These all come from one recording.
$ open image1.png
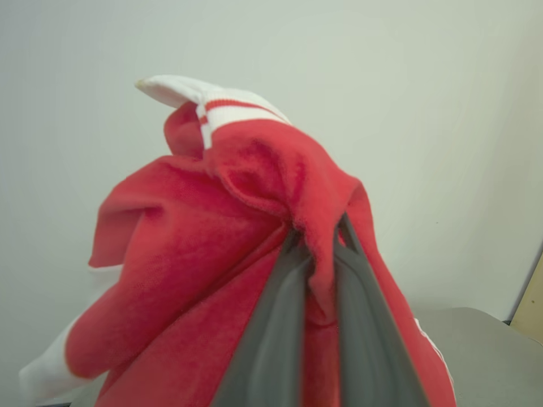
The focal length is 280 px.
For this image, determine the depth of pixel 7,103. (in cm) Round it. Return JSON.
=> {"value_cm": 53}
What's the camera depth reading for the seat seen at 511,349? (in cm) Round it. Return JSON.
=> {"value_cm": 55}
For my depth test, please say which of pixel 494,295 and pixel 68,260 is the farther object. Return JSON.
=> {"value": "pixel 494,295"}
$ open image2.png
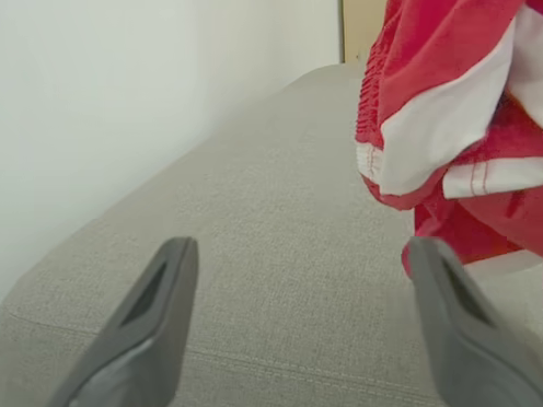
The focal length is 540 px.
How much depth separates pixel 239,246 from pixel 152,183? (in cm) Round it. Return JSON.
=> {"value_cm": 22}
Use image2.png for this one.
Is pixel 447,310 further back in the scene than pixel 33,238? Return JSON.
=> {"value": false}
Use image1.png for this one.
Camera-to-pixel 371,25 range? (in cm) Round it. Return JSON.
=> {"value_cm": 63}
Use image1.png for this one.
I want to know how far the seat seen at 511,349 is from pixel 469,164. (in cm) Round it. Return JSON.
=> {"value_cm": 53}
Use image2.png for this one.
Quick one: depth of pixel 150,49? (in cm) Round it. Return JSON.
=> {"value_cm": 103}
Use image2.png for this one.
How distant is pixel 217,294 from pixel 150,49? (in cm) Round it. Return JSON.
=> {"value_cm": 67}
